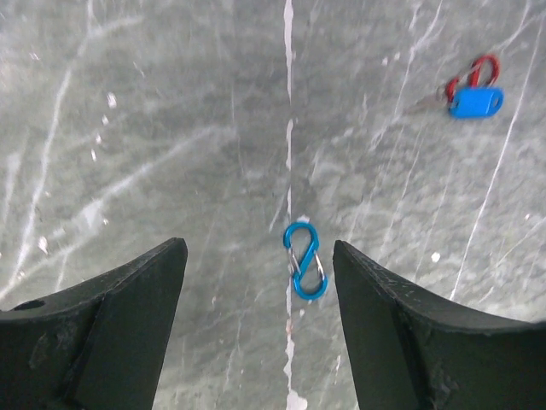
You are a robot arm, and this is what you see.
Seen from the wrist camera, if the gripper carried a box over to the red clip, which way would the gripper move, right or left?
Answer:
Right
Which is horizontally closer to the image's left edge, the blue carabiner or the glossy blue plastic tag at pixel (480, 102)?
Answer:
The blue carabiner
If the arm adds an item to the left end of the row formed by the blue carabiner and the glossy blue plastic tag at pixel (480, 102), which one does it go next to, the glossy blue plastic tag at pixel (480, 102) or the blue carabiner?
Answer:
The blue carabiner
Would a small rightward step of the gripper, as seen by the wrist camera, shrink its side-to-side gap to the red clip?
Answer:
Yes
